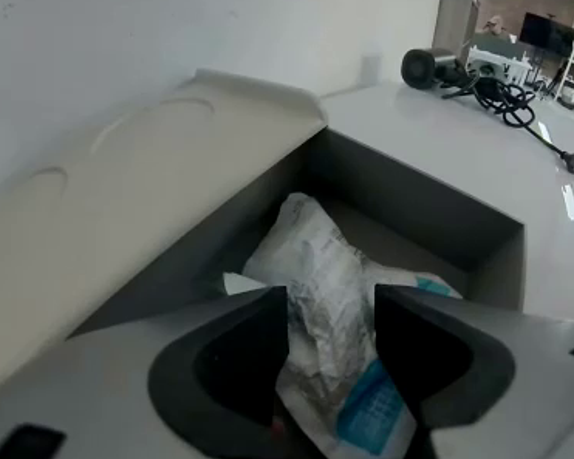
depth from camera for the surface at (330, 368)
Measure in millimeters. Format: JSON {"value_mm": 92}
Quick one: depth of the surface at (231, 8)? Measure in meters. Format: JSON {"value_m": 0.161}
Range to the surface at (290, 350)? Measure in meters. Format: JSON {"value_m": 0.115}
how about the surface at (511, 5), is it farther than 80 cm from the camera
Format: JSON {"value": true}
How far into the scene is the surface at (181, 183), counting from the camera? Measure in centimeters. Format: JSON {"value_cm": 9.9}
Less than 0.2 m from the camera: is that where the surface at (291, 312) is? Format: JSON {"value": true}
